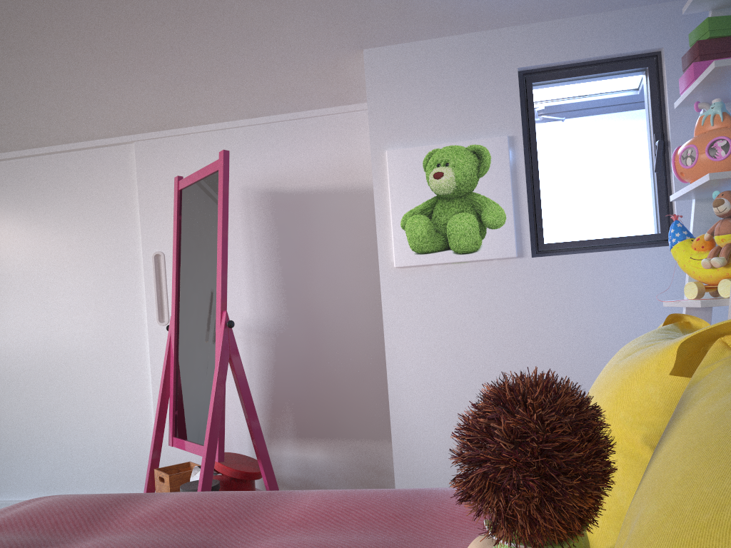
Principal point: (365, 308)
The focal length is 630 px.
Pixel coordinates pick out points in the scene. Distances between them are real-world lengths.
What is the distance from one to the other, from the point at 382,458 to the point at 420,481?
1.39 feet

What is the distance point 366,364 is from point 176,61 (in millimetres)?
1451

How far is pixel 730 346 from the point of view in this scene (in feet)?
2.28

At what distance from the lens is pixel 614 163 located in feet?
7.50

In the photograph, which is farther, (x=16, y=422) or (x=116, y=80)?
(x=16, y=422)

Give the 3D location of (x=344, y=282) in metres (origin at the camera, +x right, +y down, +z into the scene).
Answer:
(-0.09, -0.11, 2.80)

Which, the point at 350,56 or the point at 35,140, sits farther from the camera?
the point at 35,140

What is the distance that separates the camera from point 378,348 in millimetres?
2773

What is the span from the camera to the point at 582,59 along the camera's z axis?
2257 mm

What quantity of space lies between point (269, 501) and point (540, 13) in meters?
1.89

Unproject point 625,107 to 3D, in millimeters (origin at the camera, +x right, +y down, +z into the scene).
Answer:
(938, -726, 2278)

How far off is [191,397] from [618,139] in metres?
1.88

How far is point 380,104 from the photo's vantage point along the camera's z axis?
239cm

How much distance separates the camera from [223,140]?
9.52ft

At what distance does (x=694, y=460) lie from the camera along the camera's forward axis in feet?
1.57

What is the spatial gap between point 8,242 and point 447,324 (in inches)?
89.2

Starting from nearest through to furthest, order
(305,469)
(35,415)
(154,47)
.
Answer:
1. (154,47)
2. (305,469)
3. (35,415)

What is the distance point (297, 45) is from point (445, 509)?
184 centimetres

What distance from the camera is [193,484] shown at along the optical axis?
232cm

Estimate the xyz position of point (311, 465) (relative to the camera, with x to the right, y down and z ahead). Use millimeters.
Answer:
(-242, 704, 2838)

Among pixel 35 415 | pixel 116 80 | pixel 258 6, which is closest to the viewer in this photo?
pixel 258 6

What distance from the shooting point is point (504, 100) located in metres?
2.30

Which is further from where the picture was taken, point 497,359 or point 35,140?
point 35,140
